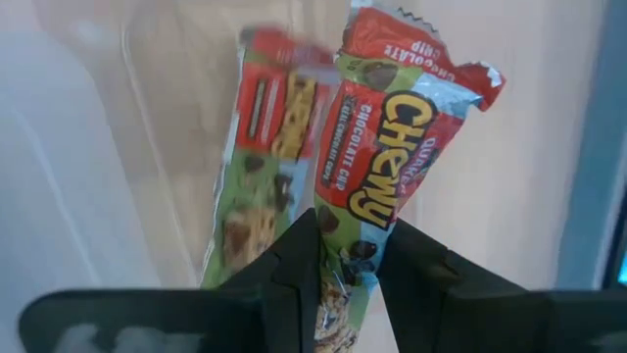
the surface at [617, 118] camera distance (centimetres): 16
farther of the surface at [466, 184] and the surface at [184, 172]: surface at [466, 184]
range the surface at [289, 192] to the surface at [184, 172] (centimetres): 5
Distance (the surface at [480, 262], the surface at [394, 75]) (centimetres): 16
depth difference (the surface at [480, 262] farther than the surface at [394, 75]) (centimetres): 11
